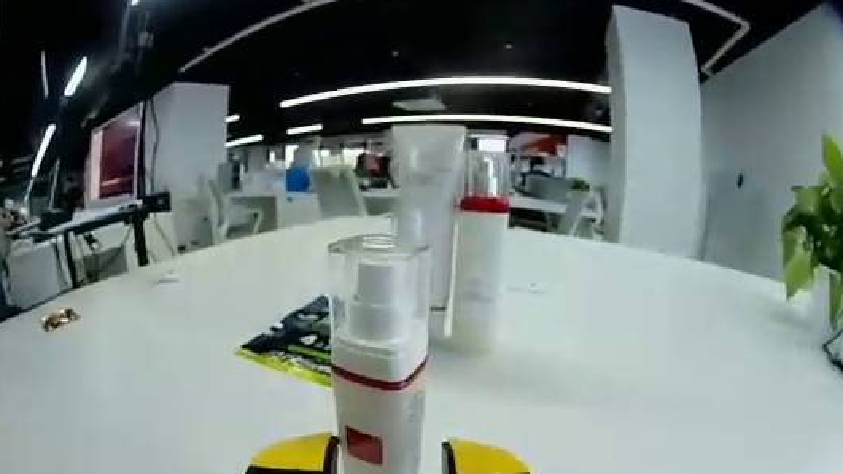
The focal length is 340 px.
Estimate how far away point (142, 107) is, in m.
0.552
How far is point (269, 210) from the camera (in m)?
3.065
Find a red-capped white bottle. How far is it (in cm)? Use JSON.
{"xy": [484, 201], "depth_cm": 23.8}
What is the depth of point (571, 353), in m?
0.266
